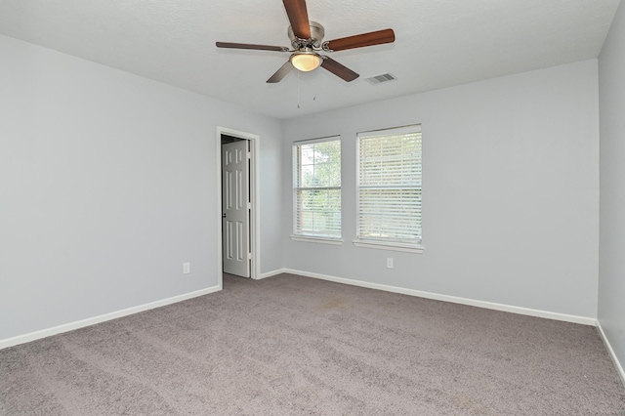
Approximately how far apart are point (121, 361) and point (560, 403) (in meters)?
2.89

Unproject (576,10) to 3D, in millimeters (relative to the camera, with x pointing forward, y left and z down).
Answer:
(2289, -1822, -1364)

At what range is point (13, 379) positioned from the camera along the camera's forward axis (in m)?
2.19

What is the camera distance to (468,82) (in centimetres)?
369

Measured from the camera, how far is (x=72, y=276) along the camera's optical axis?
9.98ft

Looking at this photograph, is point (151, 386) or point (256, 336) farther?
point (256, 336)

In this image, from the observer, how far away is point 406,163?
13.8 feet

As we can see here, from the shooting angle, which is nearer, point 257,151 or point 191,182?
point 191,182

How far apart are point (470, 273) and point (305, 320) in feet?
6.39

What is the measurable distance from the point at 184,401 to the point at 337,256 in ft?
10.2

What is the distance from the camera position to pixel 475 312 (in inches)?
137

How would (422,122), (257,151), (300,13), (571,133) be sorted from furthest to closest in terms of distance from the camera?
(257,151) → (422,122) → (571,133) → (300,13)

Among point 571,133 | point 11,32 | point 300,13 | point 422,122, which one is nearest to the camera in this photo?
point 300,13

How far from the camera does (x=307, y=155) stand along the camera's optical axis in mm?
5203

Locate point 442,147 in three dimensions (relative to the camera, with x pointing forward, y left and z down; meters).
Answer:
(3.91, -1.54, -0.71)

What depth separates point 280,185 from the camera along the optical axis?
212 inches

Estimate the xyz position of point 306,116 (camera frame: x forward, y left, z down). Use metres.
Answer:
(5.12, 0.10, -1.41)

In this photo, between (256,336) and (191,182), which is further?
(191,182)

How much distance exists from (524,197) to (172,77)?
3.90 meters

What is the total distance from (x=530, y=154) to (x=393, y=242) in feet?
5.91

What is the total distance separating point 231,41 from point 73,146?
176 centimetres

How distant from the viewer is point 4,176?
266 cm

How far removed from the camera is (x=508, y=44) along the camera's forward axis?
2789 millimetres
